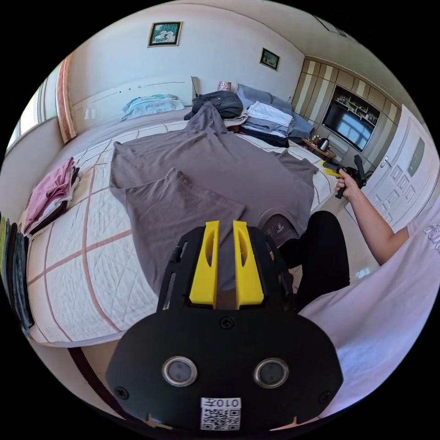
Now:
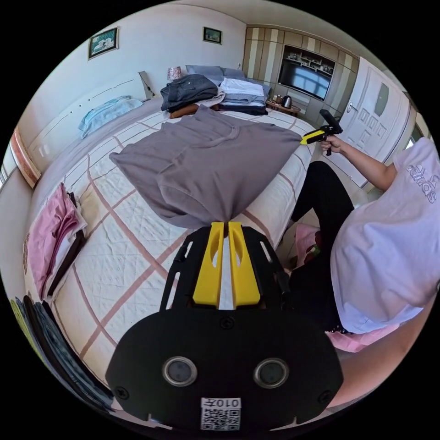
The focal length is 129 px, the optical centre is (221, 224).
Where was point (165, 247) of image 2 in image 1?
[96, 242]
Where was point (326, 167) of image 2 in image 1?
[334, 220]
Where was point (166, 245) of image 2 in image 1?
[97, 240]
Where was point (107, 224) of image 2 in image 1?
[82, 205]
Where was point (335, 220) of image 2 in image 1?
[316, 290]
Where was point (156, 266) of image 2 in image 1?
[84, 252]
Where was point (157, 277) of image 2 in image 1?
[81, 260]
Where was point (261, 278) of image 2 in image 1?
on the gripper
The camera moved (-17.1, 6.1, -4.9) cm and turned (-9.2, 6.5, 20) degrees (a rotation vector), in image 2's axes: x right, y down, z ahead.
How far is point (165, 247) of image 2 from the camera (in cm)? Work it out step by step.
In image 1: (96, 242)
Lens distortion: too large to triangulate
Depth ~ 23.1 cm
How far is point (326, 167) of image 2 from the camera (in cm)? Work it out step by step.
In image 1: (334, 220)
Lens distortion: too large to triangulate
Depth ~ 49.0 cm
